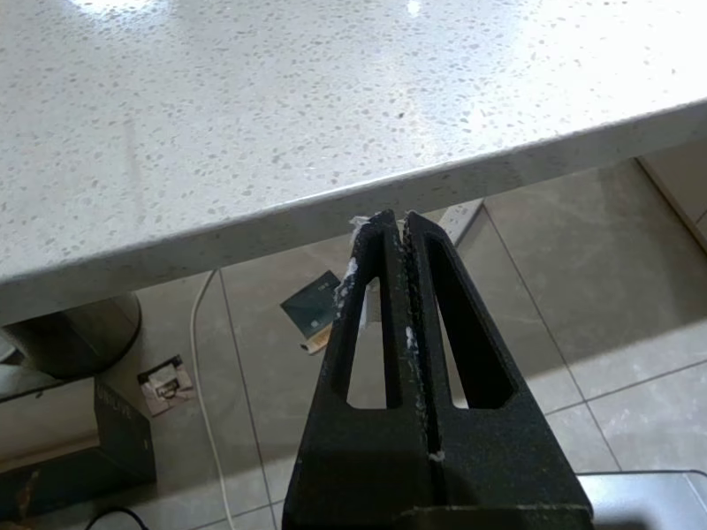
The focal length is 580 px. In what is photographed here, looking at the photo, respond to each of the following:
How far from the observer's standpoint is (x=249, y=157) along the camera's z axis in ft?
0.931

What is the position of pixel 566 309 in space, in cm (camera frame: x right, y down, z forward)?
(42.7, 8.8, 117.3)

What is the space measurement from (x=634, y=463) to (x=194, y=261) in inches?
39.24

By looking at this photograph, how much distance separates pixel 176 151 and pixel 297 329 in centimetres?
88.5

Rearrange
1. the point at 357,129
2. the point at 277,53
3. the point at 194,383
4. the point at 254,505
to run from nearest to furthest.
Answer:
the point at 357,129, the point at 277,53, the point at 254,505, the point at 194,383

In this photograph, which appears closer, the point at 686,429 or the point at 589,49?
the point at 589,49

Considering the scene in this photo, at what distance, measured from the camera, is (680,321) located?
1.155 metres

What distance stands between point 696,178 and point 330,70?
1.057m

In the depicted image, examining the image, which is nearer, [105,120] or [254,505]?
[105,120]

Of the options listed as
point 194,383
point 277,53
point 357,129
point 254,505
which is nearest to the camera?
point 357,129

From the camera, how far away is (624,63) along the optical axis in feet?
1.050

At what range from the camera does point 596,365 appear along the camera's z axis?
3.643ft

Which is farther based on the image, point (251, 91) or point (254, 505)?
point (254, 505)

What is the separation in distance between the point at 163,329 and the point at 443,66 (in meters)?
0.974

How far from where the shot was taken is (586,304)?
1.177 meters

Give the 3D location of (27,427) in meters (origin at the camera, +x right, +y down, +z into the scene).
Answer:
(-0.464, 0.230, 0.816)

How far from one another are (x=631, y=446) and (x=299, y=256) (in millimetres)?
731

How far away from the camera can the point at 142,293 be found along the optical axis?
1200 mm

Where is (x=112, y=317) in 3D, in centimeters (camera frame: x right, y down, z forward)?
(-44.8, 9.6, 106.8)

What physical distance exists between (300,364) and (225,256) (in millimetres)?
852

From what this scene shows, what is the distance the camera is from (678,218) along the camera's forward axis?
128.2cm

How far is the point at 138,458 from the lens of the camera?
94.2 centimetres

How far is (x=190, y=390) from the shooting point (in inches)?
42.85
